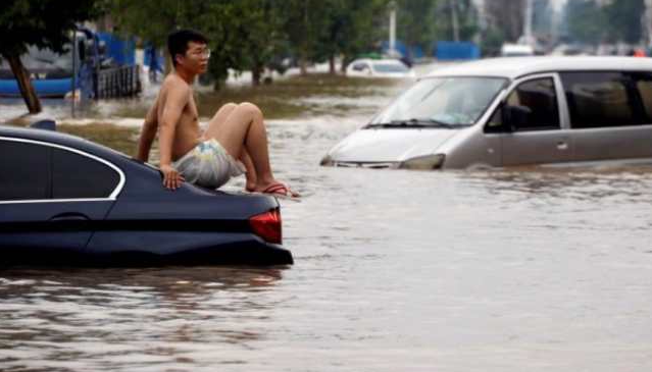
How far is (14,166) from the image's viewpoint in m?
12.3

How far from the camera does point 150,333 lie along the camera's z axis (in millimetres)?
10313

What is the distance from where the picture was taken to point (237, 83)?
78481 mm

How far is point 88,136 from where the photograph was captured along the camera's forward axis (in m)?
32.7

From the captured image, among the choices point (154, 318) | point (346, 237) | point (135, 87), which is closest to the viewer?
point (154, 318)

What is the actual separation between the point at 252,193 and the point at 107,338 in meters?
4.09

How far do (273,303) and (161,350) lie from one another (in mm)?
2089

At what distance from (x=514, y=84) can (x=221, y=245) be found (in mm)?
10848

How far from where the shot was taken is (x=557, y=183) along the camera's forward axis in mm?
21568

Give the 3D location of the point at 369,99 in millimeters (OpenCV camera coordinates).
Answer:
(1223, -2417, 57964)

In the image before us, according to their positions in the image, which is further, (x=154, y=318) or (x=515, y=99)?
(x=515, y=99)

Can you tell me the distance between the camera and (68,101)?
5073cm

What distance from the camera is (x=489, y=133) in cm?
2266

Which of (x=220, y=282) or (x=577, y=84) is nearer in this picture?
(x=220, y=282)

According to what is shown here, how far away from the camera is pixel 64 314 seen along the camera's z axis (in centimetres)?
1104

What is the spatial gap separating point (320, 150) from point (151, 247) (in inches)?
658

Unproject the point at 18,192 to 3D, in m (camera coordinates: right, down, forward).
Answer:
(-1.81, 0.04, 12.27)

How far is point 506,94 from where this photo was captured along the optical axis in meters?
22.9

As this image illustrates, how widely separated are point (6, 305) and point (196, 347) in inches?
75.3

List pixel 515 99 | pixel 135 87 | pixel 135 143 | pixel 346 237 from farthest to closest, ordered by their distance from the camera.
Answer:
pixel 135 87
pixel 135 143
pixel 515 99
pixel 346 237

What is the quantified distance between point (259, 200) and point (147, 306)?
1.59 metres

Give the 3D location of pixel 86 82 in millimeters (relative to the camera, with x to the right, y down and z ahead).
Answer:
(-5830, -2530, 50542)

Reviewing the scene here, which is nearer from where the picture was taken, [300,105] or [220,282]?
[220,282]
